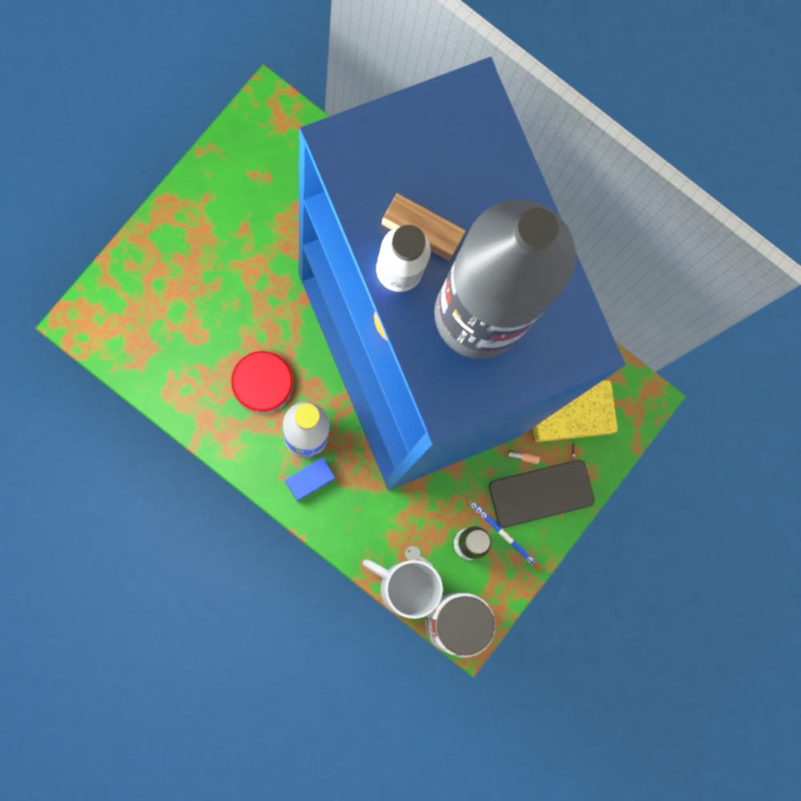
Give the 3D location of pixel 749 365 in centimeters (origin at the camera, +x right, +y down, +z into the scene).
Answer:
(67.0, -6.7, 258.8)

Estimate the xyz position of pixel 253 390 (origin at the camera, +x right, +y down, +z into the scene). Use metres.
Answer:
(-0.201, -0.014, 1.845)

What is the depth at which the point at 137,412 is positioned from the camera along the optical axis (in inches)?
97.87

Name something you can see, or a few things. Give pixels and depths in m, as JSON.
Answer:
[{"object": "jar", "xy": [460, 625], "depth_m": 1.734}, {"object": "battery", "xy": [523, 456], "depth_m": 1.886}]

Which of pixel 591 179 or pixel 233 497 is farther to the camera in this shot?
pixel 233 497

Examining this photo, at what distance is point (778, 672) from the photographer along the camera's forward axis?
2511 millimetres

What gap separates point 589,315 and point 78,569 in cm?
143.1

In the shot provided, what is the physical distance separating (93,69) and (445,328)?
157.5 cm

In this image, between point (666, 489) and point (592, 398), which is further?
point (666, 489)

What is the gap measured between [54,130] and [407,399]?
4.464 ft

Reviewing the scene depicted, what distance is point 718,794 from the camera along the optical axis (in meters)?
2.472

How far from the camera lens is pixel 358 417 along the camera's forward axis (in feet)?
6.158

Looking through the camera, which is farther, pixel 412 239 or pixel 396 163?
pixel 396 163

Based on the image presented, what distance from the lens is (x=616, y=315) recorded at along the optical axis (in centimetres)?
241.7

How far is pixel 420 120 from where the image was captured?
130.7cm

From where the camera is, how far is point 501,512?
6.152ft

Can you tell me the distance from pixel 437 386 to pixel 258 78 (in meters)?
0.842

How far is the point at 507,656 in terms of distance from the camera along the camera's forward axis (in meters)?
2.477
